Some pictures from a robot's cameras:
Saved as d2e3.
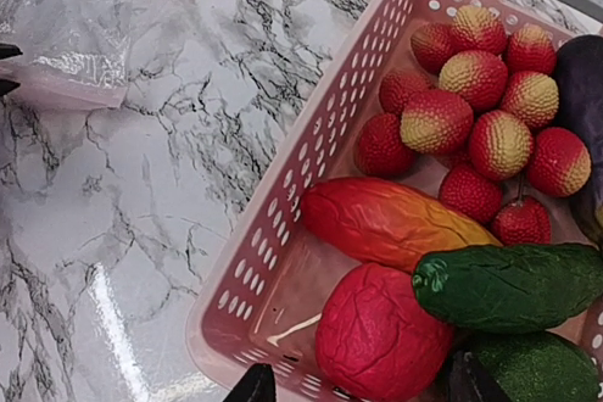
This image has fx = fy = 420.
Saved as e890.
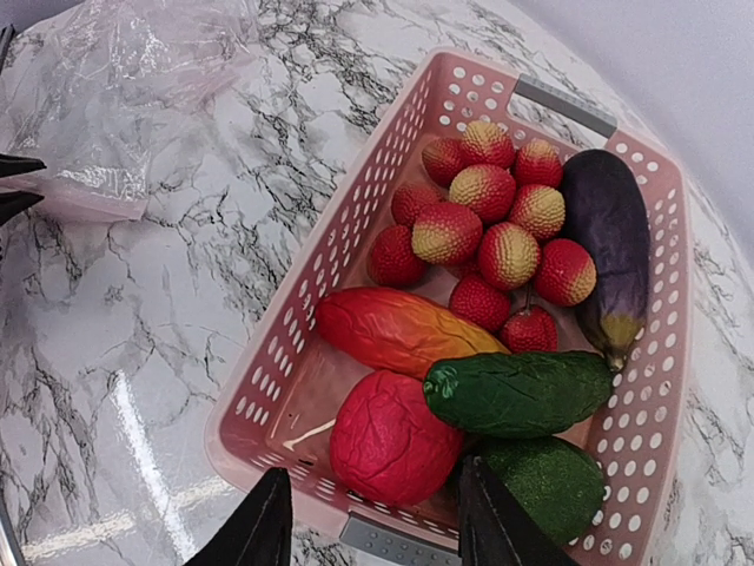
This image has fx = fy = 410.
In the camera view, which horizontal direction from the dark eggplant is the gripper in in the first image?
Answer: left
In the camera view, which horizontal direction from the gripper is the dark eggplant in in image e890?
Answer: right
